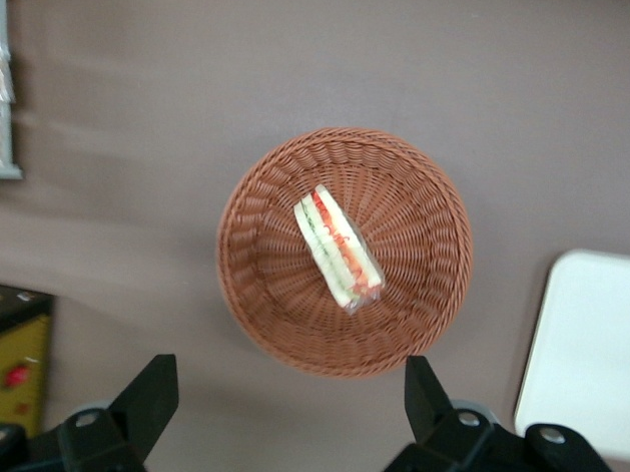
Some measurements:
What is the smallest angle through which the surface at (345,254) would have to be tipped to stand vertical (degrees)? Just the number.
46
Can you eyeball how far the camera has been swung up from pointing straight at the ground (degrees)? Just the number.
8
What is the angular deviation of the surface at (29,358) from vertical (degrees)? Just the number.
2
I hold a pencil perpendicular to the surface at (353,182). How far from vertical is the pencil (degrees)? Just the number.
9
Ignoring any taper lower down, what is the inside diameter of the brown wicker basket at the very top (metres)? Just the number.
0.274
